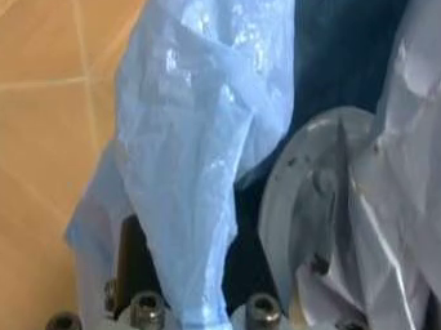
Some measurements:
- Distance from camera: which is greater, the surface at <8, 136> or the surface at <11, 308>? Tell me briefly.
- I think the surface at <8, 136>.
- Which is the closer of the two, the surface at <19, 303> or the surface at <18, 45>? Tell me briefly.
- Going with the surface at <19, 303>.
- Depth of the surface at <15, 11> from the viewer in centimeters? Tell me briefly.
- The surface at <15, 11> sits about 58.6 centimetres away.
- What's the range from the camera to the surface at <31, 127> in centimeters? Tell me briefly.
- It's 51.7 centimetres away.
- How far is the surface at <101, 17> from me, looking through this camera in centimeters? Tell me briefly.
- It's roughly 62.8 centimetres from the lens.
